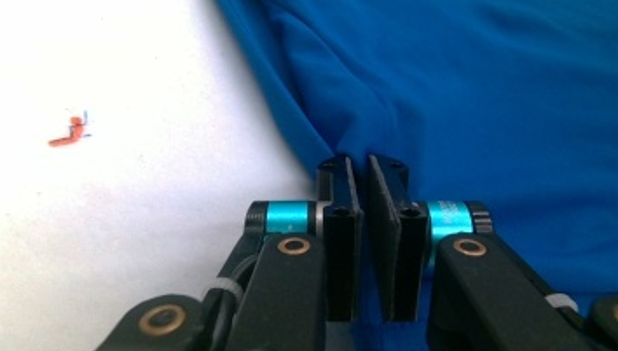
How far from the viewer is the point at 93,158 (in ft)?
0.36

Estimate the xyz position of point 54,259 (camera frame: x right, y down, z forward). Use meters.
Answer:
(-0.062, 0.020, 0.094)

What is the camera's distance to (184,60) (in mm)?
136

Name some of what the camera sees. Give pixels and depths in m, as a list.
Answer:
- folded blue cloth (522, 107): 0.149 m

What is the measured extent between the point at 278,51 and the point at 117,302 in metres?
0.09

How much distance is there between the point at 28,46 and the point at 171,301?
112 mm

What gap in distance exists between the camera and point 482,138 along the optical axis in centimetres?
13.3

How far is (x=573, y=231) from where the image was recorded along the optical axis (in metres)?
0.12

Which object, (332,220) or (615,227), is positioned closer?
(332,220)

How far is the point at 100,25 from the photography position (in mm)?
137

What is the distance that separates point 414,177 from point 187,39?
0.10 meters

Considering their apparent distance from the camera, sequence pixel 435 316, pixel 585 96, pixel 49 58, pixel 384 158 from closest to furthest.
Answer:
pixel 435 316 → pixel 384 158 → pixel 49 58 → pixel 585 96

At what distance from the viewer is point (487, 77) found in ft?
0.50

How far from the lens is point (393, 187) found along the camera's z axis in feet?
0.28

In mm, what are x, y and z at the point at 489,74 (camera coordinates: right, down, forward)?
(74, -42, 153)

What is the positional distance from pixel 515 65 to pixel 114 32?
15.9 centimetres

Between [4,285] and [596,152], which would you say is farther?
[596,152]

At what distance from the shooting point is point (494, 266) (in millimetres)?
65
